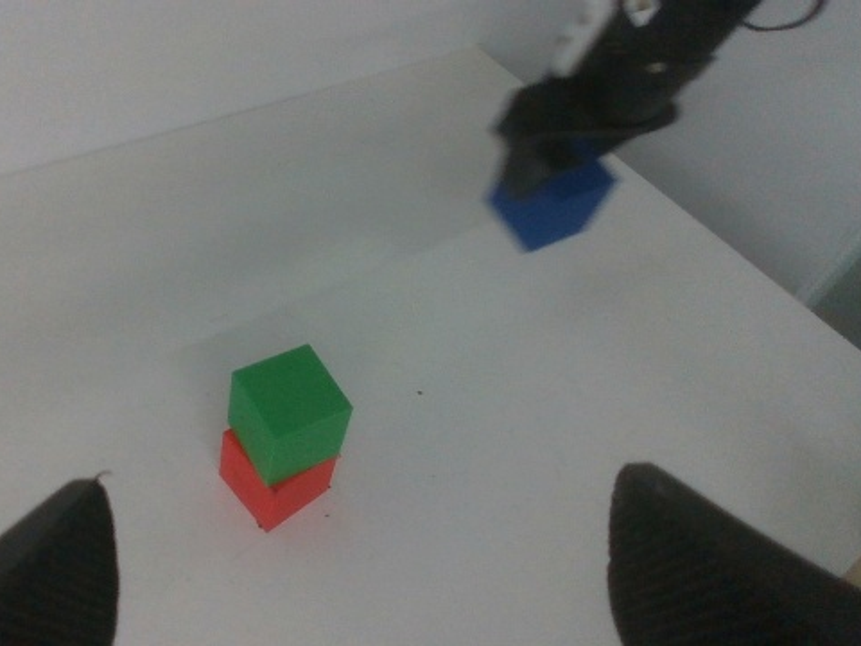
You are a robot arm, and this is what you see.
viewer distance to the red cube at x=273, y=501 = 48 centimetres
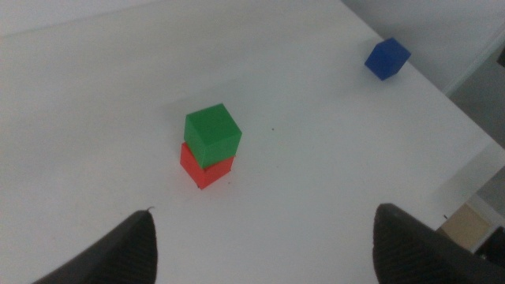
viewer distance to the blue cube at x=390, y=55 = 65 centimetres
